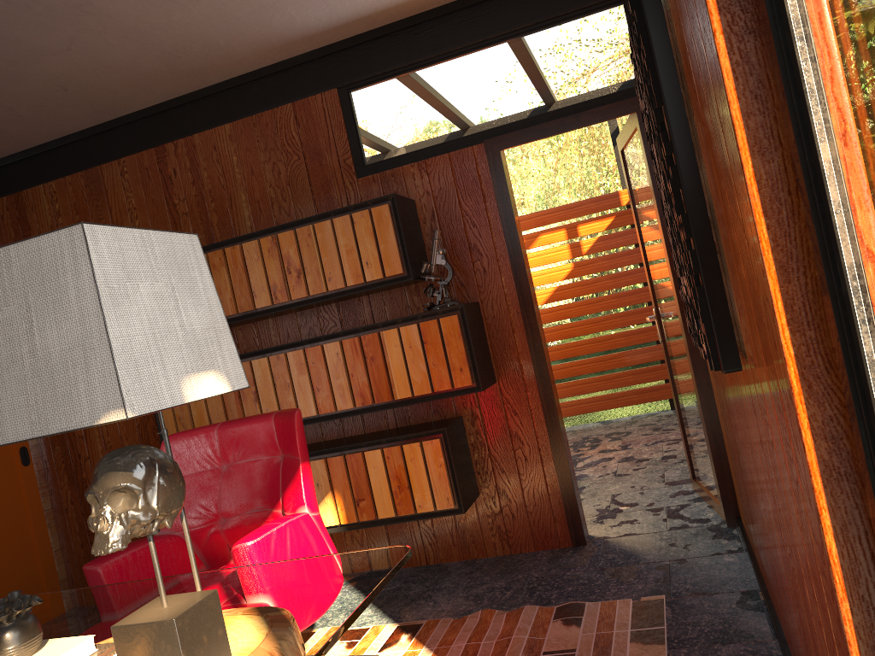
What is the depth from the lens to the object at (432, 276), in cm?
340.8
